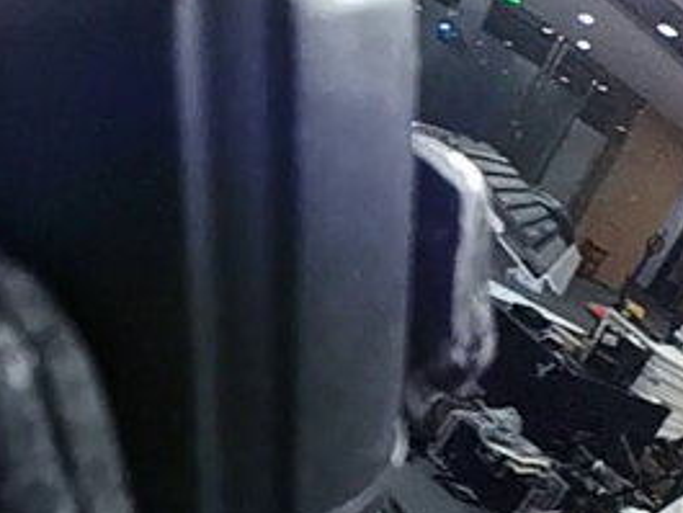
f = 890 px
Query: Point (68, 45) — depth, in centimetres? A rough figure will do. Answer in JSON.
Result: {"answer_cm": 4}
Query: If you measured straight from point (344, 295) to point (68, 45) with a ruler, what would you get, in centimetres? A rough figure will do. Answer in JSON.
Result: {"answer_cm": 2}
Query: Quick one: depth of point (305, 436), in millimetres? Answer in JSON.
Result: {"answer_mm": 50}
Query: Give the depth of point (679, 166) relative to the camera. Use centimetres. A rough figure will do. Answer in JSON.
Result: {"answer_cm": 435}
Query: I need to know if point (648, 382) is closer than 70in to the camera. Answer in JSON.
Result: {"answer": false}
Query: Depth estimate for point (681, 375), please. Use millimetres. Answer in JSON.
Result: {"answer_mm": 4132}
